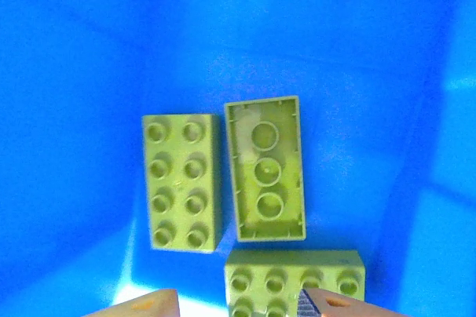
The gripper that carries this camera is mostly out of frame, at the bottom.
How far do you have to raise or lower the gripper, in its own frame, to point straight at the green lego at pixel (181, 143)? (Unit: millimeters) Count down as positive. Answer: -30
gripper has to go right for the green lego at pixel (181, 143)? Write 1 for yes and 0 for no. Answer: 0
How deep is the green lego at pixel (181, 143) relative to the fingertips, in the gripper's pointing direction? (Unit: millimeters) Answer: 64
